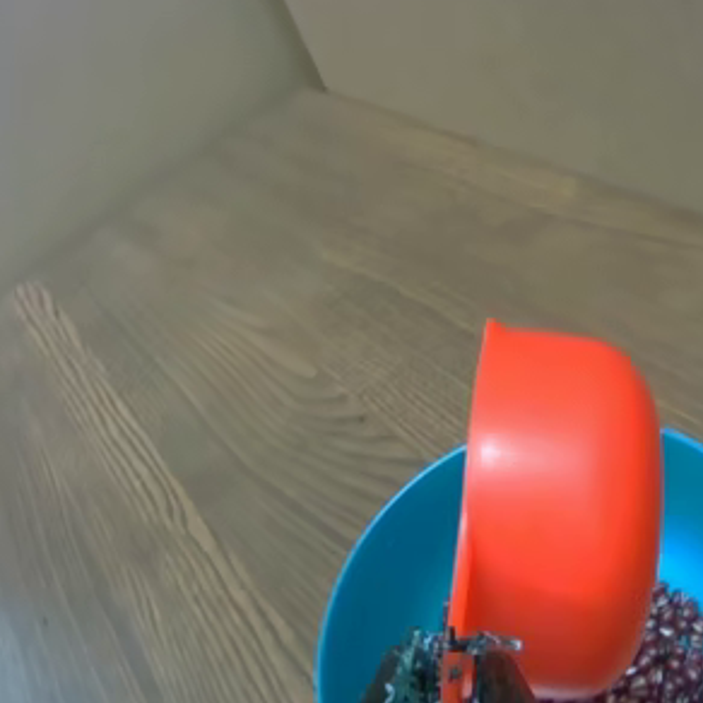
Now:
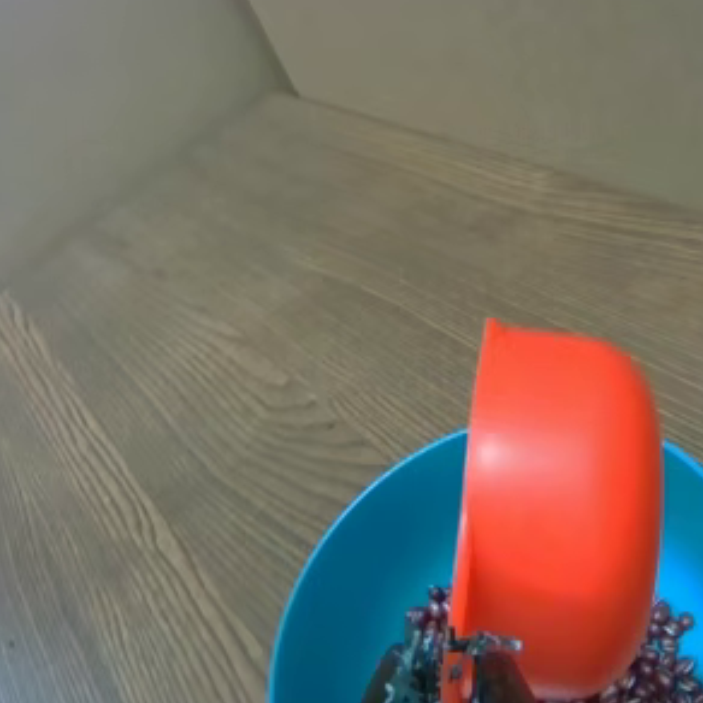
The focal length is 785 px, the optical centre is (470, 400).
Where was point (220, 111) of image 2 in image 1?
[249, 106]
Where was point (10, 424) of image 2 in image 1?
[41, 408]
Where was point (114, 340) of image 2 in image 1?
[144, 329]
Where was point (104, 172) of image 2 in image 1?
[135, 162]
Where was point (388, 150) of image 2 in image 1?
[418, 150]
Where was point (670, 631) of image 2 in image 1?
[698, 628]
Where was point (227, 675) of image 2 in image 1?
[259, 658]
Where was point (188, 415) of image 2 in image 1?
[219, 405]
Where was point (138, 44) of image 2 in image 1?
[173, 37]
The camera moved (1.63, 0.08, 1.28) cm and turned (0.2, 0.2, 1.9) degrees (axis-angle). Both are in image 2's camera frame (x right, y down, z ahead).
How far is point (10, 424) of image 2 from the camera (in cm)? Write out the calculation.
Match in image 1: (41, 408)
Lens distortion: small
Corrected for the turn = (41, 408) rotated by (-0.2, -0.2, -1.9) degrees = (38, 425)
Disparity in x = 38 − 10 = 28 px
Pixels from centre = 38 − 470 = -432 px
Depth = (focal length × move right − pixels from centre × move ahead) / disparity = (785 × 1.63 − (-432) × 1.28) / 28 = (1279.55 − (-552.96)) / 28 = 1832.51 / 28 = 65.4 cm
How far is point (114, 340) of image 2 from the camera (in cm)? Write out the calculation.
Match in image 1: (144, 329)
Lens distortion: small
Corrected for the turn = (144, 329) rotated by (-0.2, -0.2, -1.9) degrees = (139, 343)
Disparity in x = 139 − 114 = 25 px
Pixels from centre = 139 − 470 = -331 px
Depth = (focal length × move right − pixels from centre × move ahead) / disparity = (785 × 1.63 − (-331) × 1.28) / 25 = (1279.55 − (-423.68)) / 25 = 1703.23 / 25 = 68.1 cm
